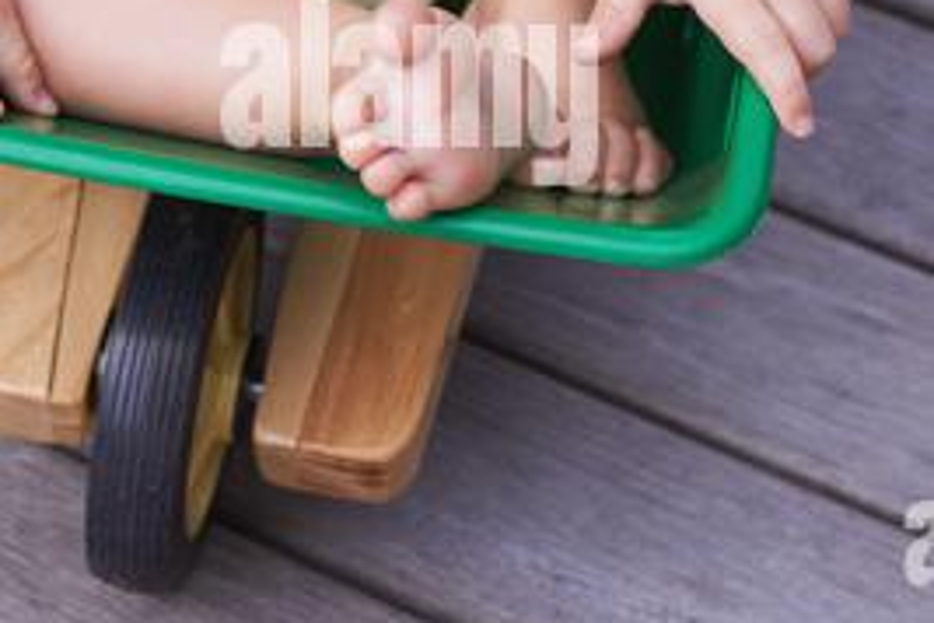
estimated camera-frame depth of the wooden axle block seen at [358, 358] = 5 ft
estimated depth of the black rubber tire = 5 ft
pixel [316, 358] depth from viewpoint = 5 ft
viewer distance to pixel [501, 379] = 6 ft
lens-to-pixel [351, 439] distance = 5 ft
